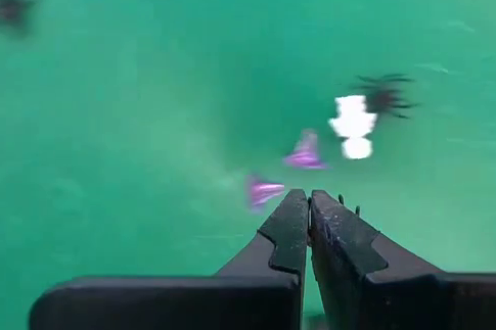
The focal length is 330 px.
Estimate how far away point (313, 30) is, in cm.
18.6
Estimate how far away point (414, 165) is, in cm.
19.4
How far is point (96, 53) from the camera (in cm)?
19.7
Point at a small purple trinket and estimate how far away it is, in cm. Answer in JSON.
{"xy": [303, 158], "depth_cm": 19.8}
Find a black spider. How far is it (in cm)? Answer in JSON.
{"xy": [380, 91], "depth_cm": 18.9}
